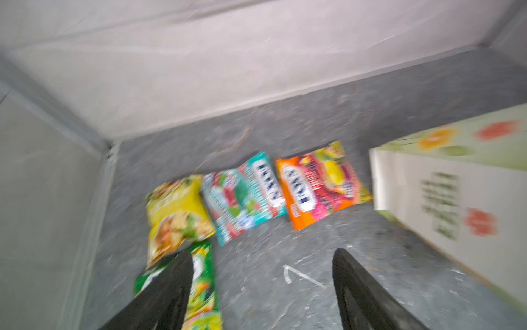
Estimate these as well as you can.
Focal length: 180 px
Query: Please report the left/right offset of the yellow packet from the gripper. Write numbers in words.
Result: Left by six inches.
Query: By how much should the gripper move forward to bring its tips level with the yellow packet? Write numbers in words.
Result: Seven inches.
